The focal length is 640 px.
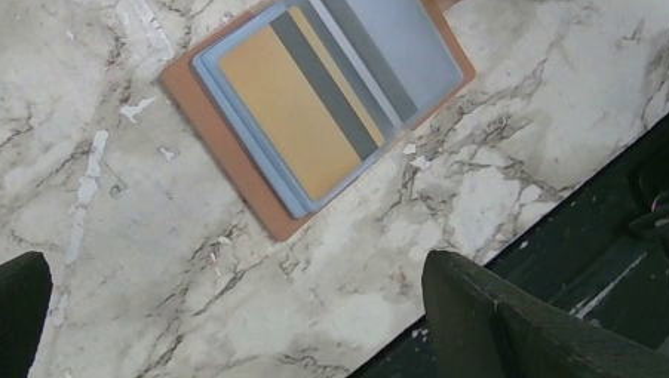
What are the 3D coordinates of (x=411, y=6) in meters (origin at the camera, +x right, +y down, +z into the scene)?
(0.042, -0.101, 0.361)

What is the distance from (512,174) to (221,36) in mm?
199

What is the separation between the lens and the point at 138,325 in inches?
11.54

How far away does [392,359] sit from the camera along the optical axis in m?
0.358

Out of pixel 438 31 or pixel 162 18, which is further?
pixel 438 31

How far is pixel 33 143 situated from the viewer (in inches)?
10.77

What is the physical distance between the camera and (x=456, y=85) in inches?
14.69

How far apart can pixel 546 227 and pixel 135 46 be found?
270mm

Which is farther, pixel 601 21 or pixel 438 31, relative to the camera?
pixel 601 21

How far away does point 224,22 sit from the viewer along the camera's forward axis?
319 mm

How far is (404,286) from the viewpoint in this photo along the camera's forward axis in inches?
14.29

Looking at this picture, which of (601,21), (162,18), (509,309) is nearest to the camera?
(509,309)

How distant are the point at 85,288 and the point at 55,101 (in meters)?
0.086

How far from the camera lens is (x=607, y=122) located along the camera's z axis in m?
0.442

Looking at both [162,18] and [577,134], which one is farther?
[577,134]

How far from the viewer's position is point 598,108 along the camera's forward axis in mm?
438

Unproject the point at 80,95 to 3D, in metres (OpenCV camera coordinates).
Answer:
(-0.116, -0.043, 0.284)

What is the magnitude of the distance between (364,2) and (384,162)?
0.087 m

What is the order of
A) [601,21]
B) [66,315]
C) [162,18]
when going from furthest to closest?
[601,21] → [162,18] → [66,315]

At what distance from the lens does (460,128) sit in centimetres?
38.5

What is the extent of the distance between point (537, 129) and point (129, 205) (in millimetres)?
255

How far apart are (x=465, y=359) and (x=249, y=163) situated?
207mm

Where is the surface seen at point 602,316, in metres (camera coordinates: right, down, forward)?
(0.169, 0.081, 0.428)
